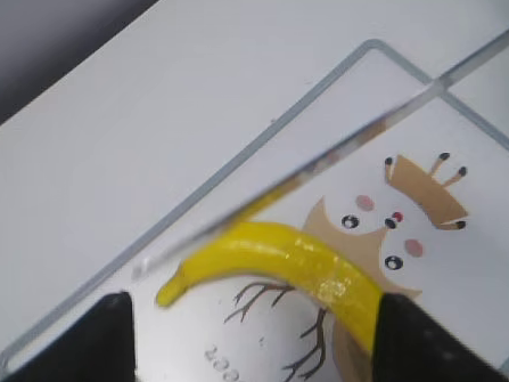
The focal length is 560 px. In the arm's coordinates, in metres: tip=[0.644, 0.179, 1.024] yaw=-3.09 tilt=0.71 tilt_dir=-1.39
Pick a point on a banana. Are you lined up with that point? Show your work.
Banana: at (274, 250)
Spot straight below the gripper: (289, 373)
Gap right in the picture ≈ -0.006 m
Gap up in the picture ≈ 0.069 m
Picture right, in the arm's axes = (cos(yaw), sin(yaw)) = (cos(-3.09), sin(-3.09)) = (-0.999, -0.052)
Picture up, in the arm's axes = (-sin(yaw), cos(yaw)) = (0.052, -0.999)
Move = gap right × picture right + gap up × picture up = -0.006 × (-0.999, -0.052) + 0.069 × (0.052, -0.999) = (0.010, -0.069) m
New position = tip + move = (0.644, 0.179) + (0.010, -0.069) = (0.654, 0.110) m
Length of the move = √(0.010² + (-0.069)²) = 0.070 m
Lined up (within 0.02 m)? 0.070 ≥ 0.02, so no
